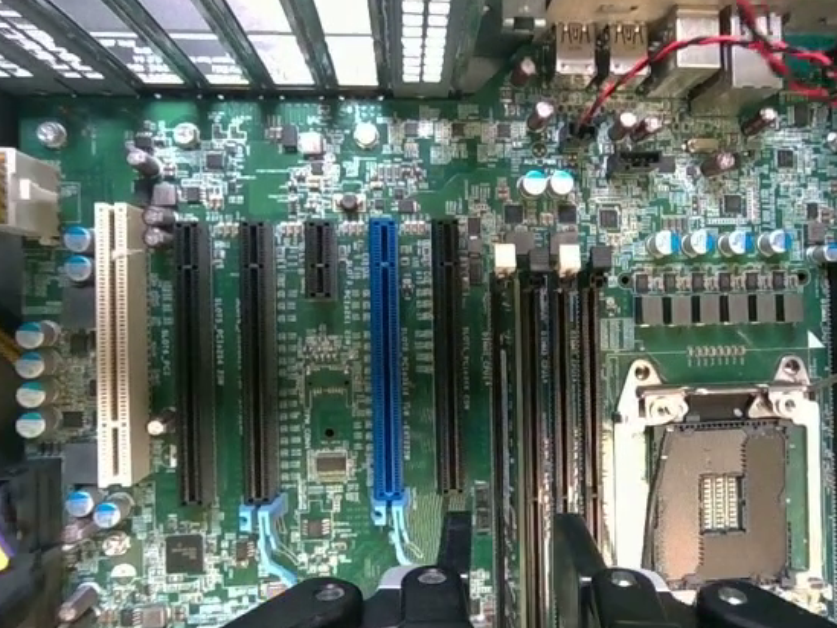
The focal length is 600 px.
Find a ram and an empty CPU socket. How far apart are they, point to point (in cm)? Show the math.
Ram: pixel (505, 458), depth ≈ 20.3 cm
Empty CPU socket: pixel (720, 487), depth ≈ 21.1 cm
Offset across the image ≈ 7.8 cm
Depth offset = 21.1 − 20.3 = 0.8 cm
Total distance = √(offset across the image² + depth offset²) = √(7.8² + 0.8²) = 7.8 cm
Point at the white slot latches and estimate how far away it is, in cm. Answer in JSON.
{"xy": [567, 256], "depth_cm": 18.9}
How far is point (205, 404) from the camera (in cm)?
19.3
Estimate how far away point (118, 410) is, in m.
0.18
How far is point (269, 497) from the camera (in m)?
0.19
